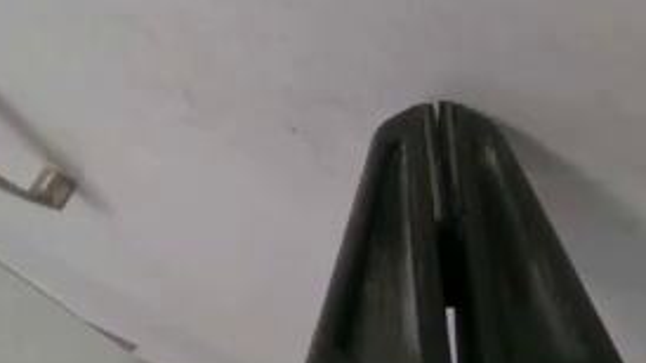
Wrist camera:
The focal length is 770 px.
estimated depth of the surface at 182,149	0.277 m
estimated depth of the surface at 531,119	0.169 m
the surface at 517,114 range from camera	0.170 m
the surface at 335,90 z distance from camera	0.195 m
